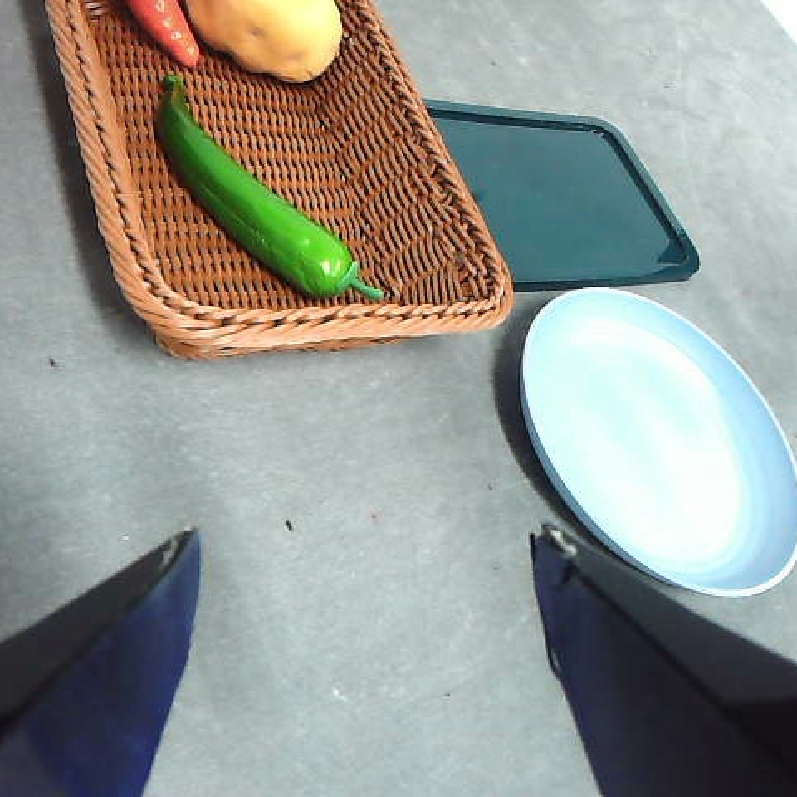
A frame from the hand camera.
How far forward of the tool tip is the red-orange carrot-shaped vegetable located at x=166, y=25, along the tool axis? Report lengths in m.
Around 0.350 metres to go.

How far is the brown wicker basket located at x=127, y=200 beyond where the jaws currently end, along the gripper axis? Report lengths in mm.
That'd be 200 millimetres.

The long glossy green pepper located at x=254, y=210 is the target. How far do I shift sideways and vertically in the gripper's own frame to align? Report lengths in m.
It's 0.056 metres to the left and 0.030 metres up in the gripper's frame.

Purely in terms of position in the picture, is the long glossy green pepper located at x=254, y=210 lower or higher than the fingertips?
The long glossy green pepper located at x=254, y=210 is higher in the picture.

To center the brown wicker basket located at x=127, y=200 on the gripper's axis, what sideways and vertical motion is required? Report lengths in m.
To center the brown wicker basket located at x=127, y=200 on the tool axis, the gripper moves 0.098 metres to the left and 0.040 metres up.

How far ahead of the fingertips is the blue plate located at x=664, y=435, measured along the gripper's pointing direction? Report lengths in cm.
Close to 32.0 centimetres.

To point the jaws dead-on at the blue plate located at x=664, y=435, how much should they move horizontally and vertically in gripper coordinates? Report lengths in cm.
To line the gripper up with the blue plate located at x=664, y=435 in its own frame, it should move 18.5 centimetres to the right and 11.5 centimetres down.

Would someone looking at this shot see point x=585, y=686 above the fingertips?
No.

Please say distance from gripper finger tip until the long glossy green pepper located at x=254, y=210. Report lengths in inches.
Looks like 10.6 inches.

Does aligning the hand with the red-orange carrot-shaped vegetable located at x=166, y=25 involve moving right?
no

